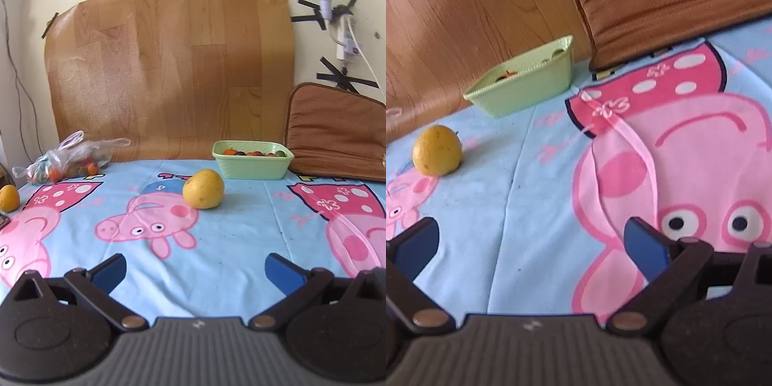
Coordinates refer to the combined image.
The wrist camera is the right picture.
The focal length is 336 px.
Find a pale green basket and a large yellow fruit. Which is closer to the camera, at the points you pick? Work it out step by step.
Pale green basket: at (525, 83), depth ~ 44.8 cm
Large yellow fruit: at (437, 150), depth ~ 38.4 cm
Compare the depths: 38.4 < 44.8
Closer to the camera: large yellow fruit
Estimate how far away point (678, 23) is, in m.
0.468
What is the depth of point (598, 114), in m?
0.350
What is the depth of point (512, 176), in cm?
33.0
